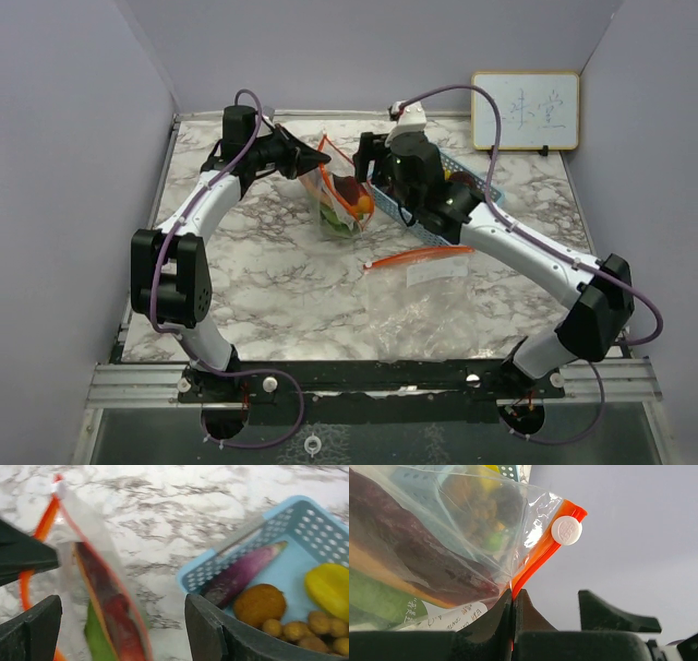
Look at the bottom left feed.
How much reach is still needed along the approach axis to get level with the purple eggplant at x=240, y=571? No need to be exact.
Approximately 16 cm
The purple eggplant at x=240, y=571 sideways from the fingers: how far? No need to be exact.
15 cm right
